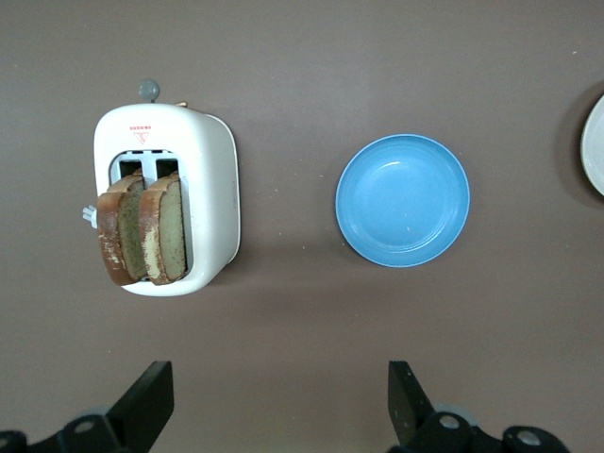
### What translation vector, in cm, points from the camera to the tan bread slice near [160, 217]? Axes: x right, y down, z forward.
(-13.8, -1.2, 35.0)

